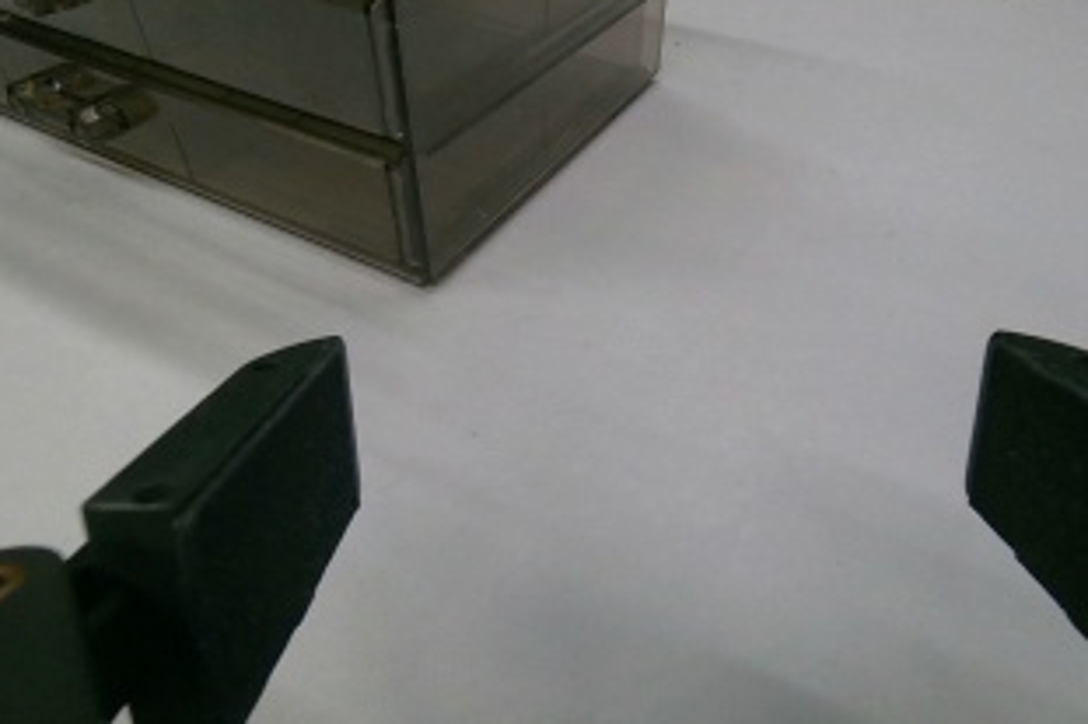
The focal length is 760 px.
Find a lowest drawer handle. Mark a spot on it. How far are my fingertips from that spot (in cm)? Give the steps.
Where the fingertips would meet: pixel (657, 362), depth ≈ 11.2 cm
Lowest drawer handle: pixel (89, 106), depth ≈ 19.8 cm
Ahead = object depth - fingertip depth = 19.8 - 11.2 = 8.6 cm
Right of the fingertips ≈ -14.2 cm
Down from the fingertips ≈ -6.2 cm
Total distance = √(ahead² + right² + down²) = √(8.6² + (-14.2)² + (-6.2)²) = 17.7 cm
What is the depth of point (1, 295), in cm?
17.8
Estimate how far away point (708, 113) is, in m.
0.255
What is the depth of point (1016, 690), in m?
0.120
